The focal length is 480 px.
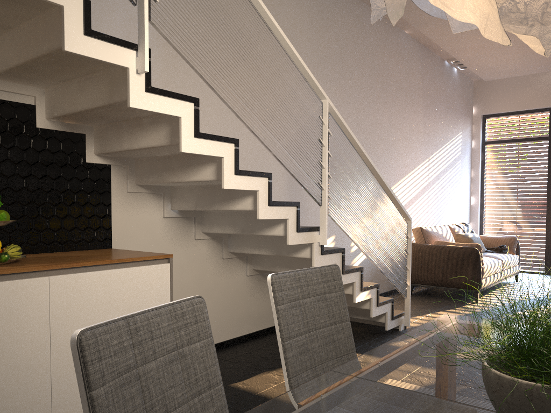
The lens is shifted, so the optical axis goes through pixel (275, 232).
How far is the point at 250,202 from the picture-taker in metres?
2.92

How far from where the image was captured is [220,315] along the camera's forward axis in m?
3.86

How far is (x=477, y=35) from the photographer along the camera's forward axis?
624 cm

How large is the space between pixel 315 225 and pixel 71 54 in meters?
3.19

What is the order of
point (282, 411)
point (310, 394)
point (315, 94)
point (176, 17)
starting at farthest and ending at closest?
point (315, 94), point (176, 17), point (310, 394), point (282, 411)

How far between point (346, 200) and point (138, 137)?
1.57 metres

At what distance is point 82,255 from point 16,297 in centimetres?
60

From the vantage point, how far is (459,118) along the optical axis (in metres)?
8.36

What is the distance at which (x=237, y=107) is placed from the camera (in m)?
2.56

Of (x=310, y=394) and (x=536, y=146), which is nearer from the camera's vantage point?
(x=310, y=394)

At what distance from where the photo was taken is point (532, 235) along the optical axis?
855cm

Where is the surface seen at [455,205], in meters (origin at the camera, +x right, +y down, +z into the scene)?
(3.15, -0.47, 8.33)

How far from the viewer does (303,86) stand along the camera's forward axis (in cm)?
303

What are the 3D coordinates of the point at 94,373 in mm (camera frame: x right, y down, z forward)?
(-334, 259, 878)

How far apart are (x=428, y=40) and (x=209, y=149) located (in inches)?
216

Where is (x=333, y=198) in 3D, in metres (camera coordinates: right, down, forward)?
(0.41, -0.24, 3.36)

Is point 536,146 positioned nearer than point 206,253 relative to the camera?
No

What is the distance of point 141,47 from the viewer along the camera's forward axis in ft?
6.85

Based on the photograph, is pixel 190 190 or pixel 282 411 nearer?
pixel 282 411

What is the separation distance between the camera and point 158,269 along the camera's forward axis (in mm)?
2601

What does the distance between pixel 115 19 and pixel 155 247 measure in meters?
1.50

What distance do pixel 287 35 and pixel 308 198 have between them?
1.55 m

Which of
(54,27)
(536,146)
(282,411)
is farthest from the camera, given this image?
(536,146)
